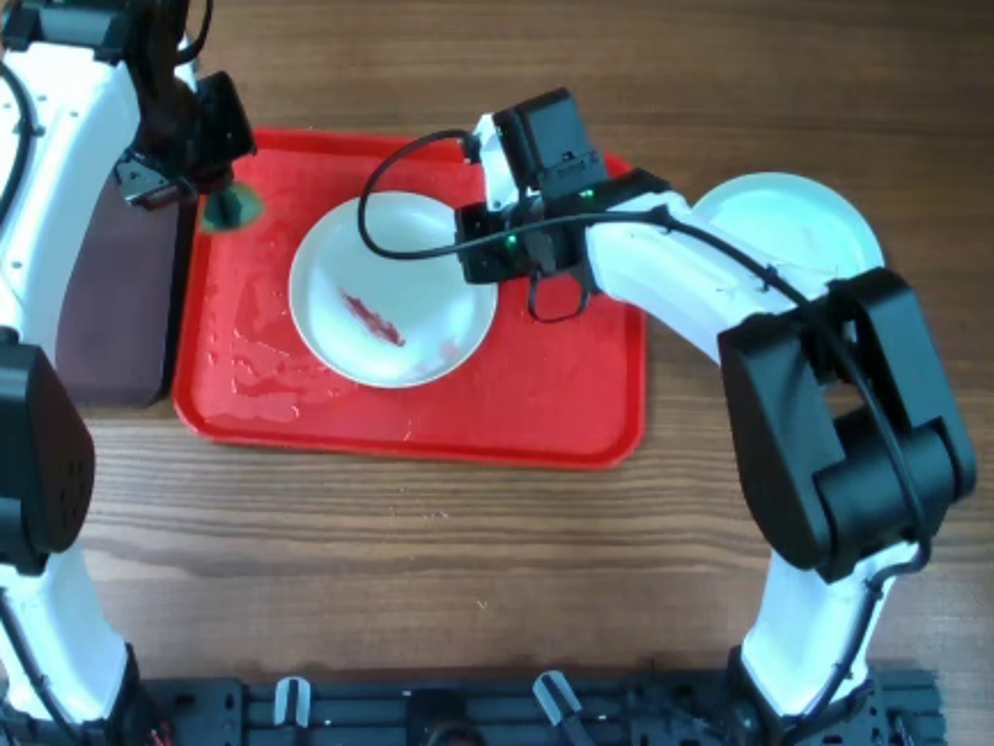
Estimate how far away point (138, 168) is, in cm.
74.3
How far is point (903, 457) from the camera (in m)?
0.493
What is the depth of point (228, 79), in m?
0.745
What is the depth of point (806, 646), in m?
0.600
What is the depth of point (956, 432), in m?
0.494
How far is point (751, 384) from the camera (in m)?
0.484
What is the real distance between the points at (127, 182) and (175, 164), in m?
0.048
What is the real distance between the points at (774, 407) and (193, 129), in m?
0.416
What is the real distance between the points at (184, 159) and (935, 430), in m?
0.486
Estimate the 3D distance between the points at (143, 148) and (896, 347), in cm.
46.3
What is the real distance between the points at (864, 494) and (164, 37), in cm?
44.1
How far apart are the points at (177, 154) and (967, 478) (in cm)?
50.5
